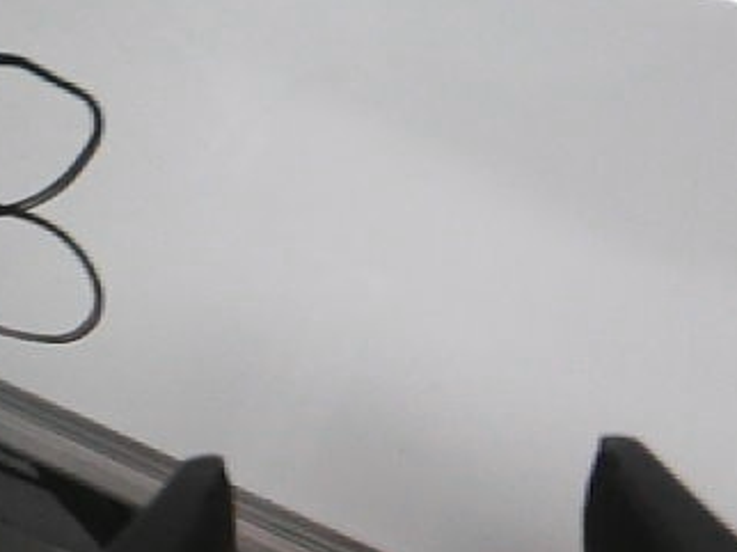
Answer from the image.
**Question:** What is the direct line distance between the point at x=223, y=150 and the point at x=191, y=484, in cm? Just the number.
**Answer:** 19.9

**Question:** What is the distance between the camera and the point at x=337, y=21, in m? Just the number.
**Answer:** 0.270

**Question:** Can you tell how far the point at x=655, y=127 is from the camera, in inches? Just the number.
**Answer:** 9.8

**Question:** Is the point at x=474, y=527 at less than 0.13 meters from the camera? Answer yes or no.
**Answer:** No.

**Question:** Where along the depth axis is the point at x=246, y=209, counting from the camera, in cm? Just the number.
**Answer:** 30.0

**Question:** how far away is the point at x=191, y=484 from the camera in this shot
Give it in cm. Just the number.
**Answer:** 10.5

